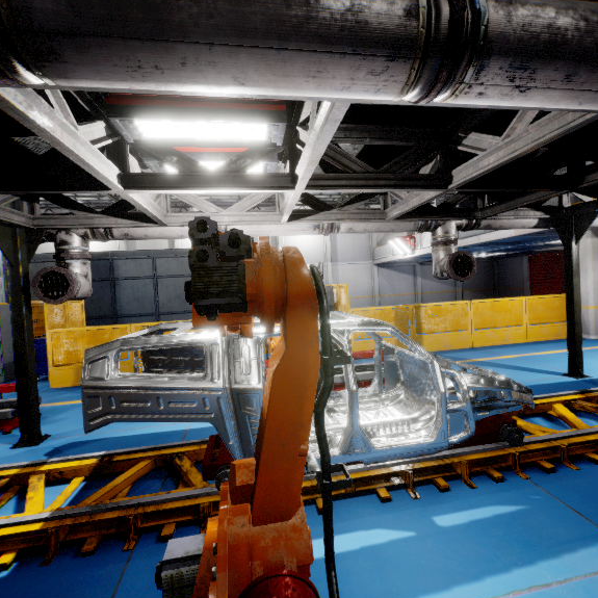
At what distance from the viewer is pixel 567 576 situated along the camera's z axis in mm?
2413

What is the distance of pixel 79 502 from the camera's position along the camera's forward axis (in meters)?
3.48

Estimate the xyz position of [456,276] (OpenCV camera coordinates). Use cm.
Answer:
(301, -44, 626)

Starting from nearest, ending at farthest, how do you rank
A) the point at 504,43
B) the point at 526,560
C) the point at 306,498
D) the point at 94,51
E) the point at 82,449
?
the point at 94,51
the point at 504,43
the point at 526,560
the point at 306,498
the point at 82,449

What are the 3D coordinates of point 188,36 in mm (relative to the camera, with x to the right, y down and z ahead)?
(-462, -1104, 1399)

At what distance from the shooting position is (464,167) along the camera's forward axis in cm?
392

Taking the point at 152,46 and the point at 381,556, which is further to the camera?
the point at 381,556

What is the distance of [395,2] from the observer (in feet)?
4.79

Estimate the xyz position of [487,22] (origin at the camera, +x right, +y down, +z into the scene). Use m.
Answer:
(0.90, -1.31, 1.53)

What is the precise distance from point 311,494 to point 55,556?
7.59 feet

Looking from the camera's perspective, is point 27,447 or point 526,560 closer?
point 526,560

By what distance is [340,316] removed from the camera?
13.7ft

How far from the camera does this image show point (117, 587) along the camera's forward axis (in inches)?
104

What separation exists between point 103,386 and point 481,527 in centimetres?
354

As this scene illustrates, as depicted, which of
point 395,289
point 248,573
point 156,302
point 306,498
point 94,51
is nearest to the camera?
point 248,573

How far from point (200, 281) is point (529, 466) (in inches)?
176

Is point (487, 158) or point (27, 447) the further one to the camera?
point (27, 447)

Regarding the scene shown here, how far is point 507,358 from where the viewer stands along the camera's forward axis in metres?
8.83

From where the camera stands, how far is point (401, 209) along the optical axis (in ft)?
18.5

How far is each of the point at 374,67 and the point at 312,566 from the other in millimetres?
3446

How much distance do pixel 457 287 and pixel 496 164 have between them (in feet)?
96.0

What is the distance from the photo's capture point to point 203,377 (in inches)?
123

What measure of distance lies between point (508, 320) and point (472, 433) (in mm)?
8783
